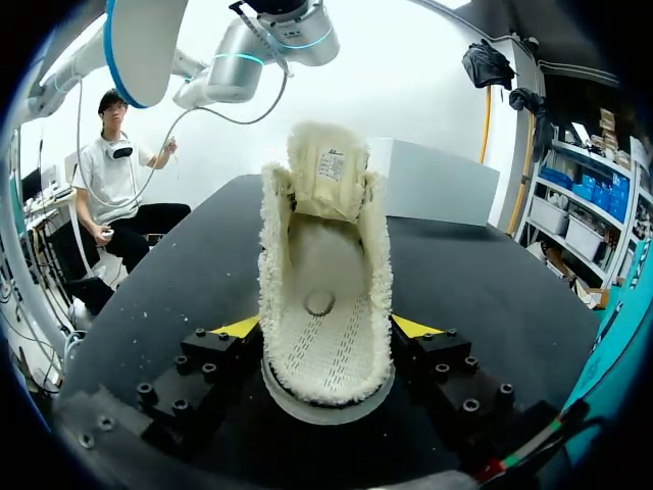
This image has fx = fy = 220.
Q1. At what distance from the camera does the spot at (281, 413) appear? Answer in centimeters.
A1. 8.5 centimeters

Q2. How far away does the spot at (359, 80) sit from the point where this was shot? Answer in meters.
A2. 1.154 meters

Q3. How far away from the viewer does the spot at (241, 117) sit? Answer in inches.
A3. 46.6 inches

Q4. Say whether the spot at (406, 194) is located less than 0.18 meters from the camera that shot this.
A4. no

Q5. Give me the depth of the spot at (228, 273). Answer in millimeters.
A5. 190 millimeters

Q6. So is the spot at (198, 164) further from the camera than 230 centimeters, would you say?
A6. no

